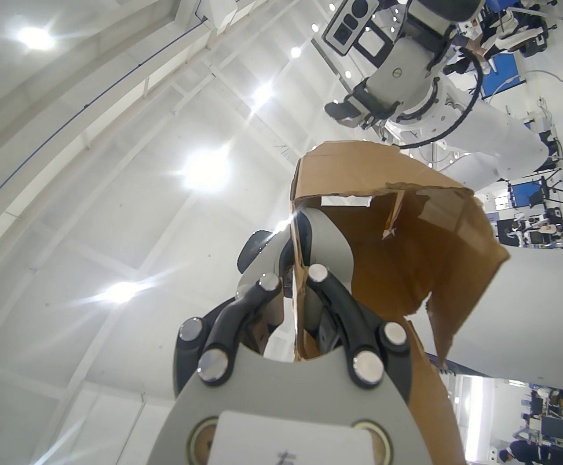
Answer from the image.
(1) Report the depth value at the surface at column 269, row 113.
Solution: About 14.1 ft
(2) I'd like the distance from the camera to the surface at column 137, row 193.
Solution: About 10.7 ft
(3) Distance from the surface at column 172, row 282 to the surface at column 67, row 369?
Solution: About 6.5 ft
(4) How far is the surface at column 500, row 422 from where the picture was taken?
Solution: About 10.6 ft
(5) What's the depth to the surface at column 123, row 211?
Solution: About 10.5 ft
